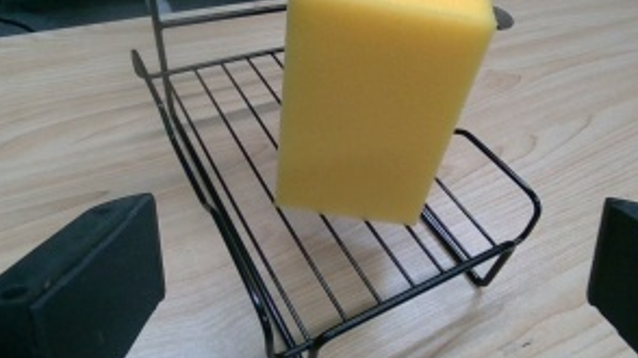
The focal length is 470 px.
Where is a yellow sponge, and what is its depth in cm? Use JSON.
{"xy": [389, 22], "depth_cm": 15.4}
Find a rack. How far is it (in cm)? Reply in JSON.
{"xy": [328, 267], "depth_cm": 24.9}
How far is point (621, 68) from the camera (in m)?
0.432
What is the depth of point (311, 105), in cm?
17.8
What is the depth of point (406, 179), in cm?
20.4
